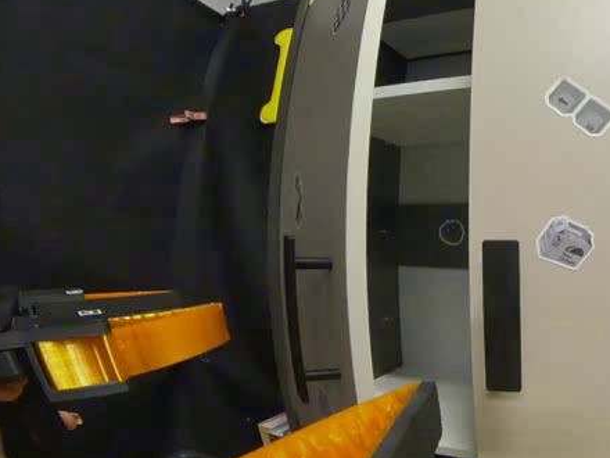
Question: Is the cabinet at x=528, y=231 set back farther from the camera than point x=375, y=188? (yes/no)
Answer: no

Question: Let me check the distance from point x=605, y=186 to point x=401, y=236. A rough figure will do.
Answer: 46 cm

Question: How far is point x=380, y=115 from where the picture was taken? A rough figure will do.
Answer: 55 cm

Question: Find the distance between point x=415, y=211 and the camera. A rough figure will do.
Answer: 70 cm

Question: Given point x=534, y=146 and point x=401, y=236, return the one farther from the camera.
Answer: point x=401, y=236

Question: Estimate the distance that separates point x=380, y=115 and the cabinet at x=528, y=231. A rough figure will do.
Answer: 31 cm

